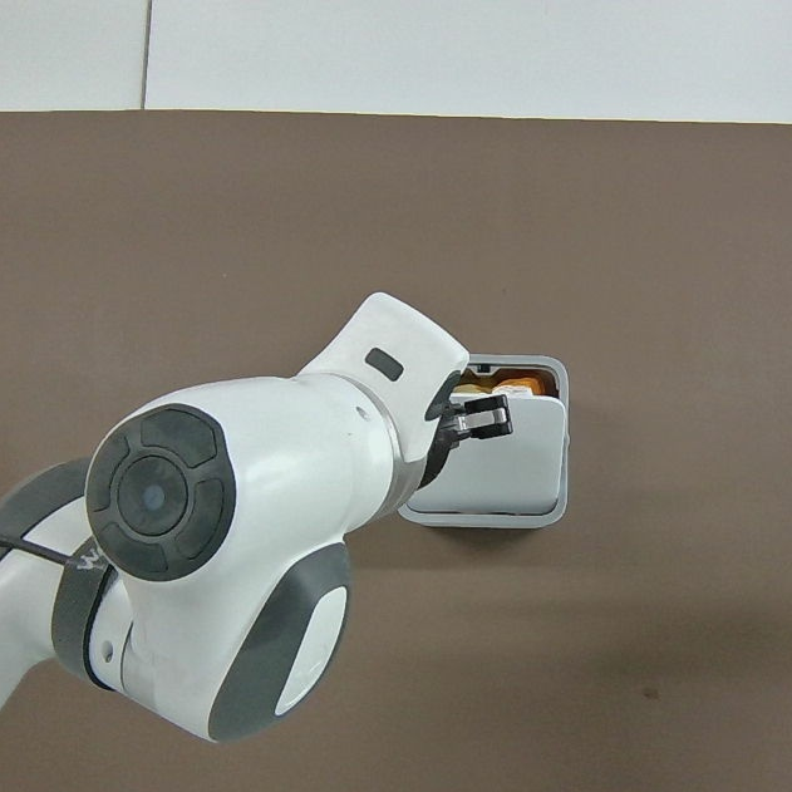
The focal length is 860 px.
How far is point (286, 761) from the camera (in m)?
0.83
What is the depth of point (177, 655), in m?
0.38
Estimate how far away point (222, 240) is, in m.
0.91
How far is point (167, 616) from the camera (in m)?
0.37
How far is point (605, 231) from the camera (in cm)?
91.8
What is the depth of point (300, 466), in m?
0.38
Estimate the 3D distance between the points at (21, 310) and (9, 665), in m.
0.59
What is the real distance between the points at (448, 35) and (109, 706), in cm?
78.1
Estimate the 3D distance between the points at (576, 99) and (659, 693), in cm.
63.4
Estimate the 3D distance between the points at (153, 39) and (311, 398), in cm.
74.1
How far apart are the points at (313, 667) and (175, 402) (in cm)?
15.9
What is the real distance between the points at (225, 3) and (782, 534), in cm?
83.2
